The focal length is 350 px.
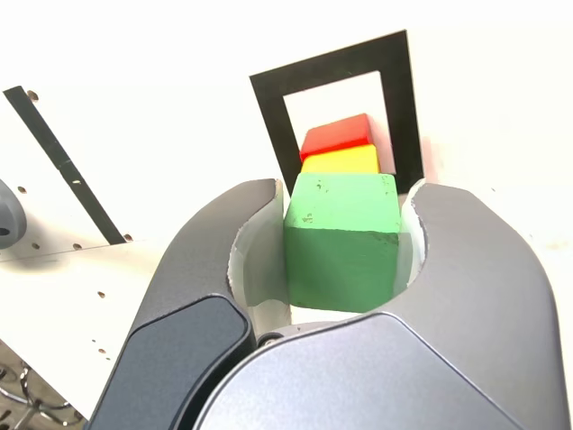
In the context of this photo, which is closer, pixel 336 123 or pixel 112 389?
pixel 112 389

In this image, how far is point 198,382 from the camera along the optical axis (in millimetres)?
59

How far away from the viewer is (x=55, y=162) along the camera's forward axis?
293 mm

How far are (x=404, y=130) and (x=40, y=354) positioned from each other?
1.831 feet

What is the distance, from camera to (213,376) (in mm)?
61

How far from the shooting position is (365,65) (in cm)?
21.0

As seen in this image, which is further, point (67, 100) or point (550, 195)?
point (67, 100)

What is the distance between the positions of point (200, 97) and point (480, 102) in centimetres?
17.8

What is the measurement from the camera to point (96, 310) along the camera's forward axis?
15.89 inches

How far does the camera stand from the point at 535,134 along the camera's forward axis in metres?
0.21

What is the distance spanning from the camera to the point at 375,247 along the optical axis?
0.11 metres

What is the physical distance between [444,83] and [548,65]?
2.09 inches

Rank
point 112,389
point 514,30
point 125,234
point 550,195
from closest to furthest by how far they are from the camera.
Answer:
point 112,389
point 514,30
point 550,195
point 125,234

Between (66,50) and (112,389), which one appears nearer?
(112,389)

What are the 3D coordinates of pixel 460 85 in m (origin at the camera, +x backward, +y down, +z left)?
(-0.207, -0.077, -0.103)

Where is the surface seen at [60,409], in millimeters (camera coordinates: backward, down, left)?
(-2201, 1237, 1434)

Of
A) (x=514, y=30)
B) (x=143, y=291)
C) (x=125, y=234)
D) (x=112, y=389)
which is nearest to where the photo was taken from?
(x=112, y=389)

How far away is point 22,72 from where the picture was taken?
0.829ft

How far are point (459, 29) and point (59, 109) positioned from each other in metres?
0.28

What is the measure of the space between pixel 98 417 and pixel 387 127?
21.7 centimetres

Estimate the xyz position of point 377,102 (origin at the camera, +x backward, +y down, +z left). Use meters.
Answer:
(-0.221, -0.071, -0.057)

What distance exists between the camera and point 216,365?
2.42 inches

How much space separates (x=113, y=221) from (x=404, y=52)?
0.894 feet
